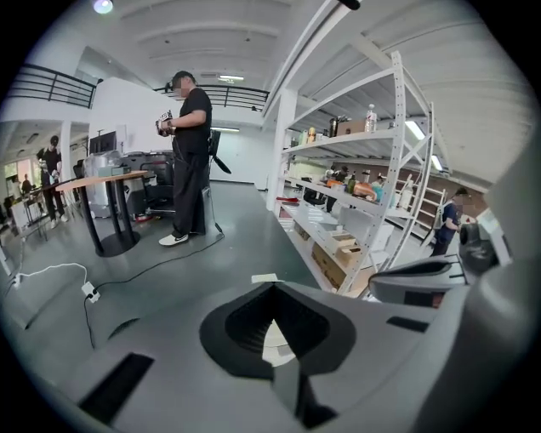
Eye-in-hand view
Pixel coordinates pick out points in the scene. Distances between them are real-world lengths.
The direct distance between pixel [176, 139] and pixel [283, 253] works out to 1.5 m.
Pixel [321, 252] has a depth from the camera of 1.2 m.
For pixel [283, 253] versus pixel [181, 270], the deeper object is pixel [283, 253].
